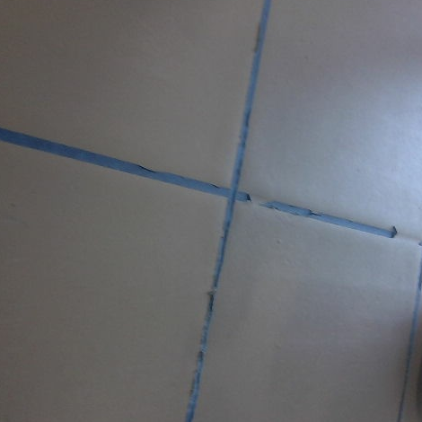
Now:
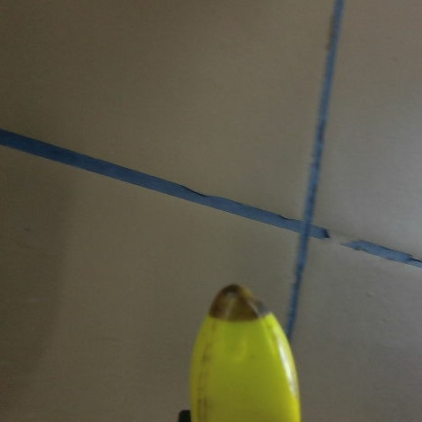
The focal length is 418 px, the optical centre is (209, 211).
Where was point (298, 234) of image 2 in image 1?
[227, 199]
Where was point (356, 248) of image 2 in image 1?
[271, 207]
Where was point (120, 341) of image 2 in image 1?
[94, 287]
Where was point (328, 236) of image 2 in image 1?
[249, 199]
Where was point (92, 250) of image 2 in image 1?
[69, 219]
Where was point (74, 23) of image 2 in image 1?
[43, 31]
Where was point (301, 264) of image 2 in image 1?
[229, 222]
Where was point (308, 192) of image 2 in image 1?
[234, 166]
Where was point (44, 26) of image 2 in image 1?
[19, 34]
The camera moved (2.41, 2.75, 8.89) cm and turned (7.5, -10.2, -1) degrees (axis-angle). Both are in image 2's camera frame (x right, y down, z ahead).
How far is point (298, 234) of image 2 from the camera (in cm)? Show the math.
In image 1: (227, 199)
Lens distortion: small
Without the rotation = (227, 199) rotated by (-7.5, 10.2, 1) degrees = (303, 255)
Shift in y = 255 - 234 = 21 px
Pixels from centre = 255 - 211 = 44 px
Depth = (focal length * move down - pixels from centre * move ahead) / shift = (418 * 2.75 - 44 * 8.89) / 21 = (1149.5 - 391.16) / 21 = 758.34 / 21 = 36.1 cm
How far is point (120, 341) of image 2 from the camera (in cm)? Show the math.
In image 1: (94, 287)
Lens distortion: small
Without the rotation = (94, 287) rotated by (-7.5, 10.2, 1) degrees = (167, 340)
Shift in x = 167 - 120 = 47 px
Pixels from centre = 167 - 209 = -42 px
Depth = (focal length * move right - pixels from centre * move ahead) / shift = (418 * 2.41 - (-42) * 8.89) / 47 = (1007.38 - (-373.38)) / 47 = 1380.76 / 47 = 29.4 cm
